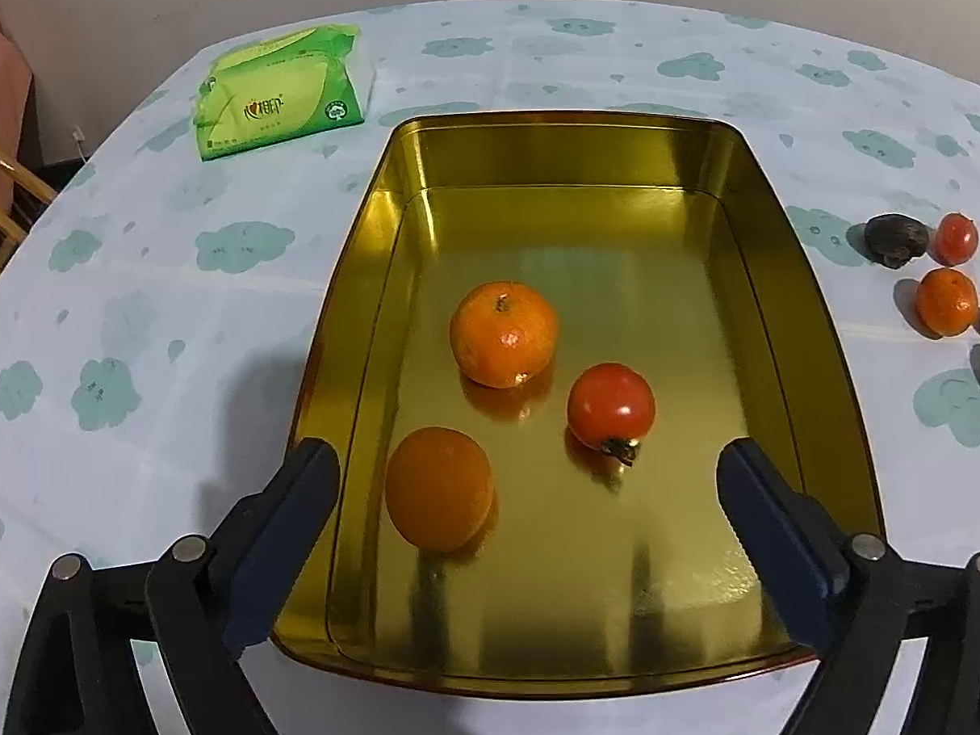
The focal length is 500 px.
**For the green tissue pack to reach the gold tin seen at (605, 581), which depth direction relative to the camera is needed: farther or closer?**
closer

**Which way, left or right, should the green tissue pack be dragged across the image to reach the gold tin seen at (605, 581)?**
right

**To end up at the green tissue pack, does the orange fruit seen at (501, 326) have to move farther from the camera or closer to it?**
farther

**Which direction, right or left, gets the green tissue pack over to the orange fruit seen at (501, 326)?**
right

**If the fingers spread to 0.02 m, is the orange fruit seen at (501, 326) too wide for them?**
yes

